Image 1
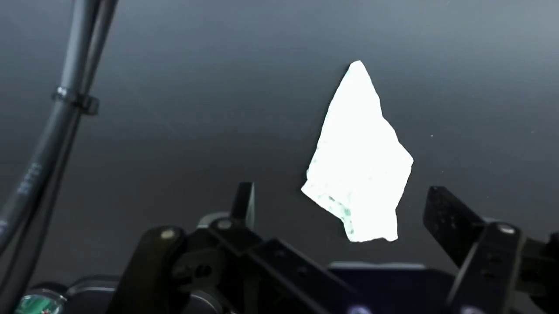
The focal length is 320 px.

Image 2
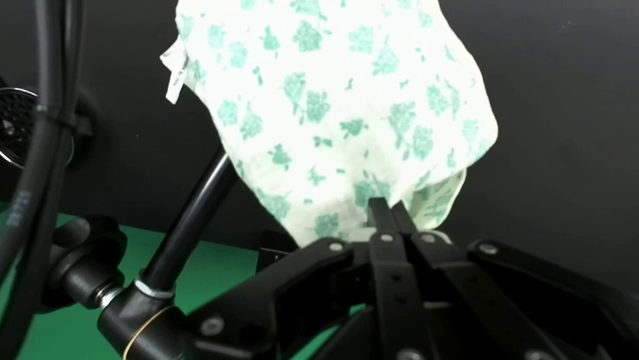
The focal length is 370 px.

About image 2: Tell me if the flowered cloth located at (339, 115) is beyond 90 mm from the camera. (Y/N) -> Y
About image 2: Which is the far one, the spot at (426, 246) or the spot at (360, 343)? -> spot at (426, 246)
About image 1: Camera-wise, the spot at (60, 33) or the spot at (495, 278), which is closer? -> spot at (495, 278)
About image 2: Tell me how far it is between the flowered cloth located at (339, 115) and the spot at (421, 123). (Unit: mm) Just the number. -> 35
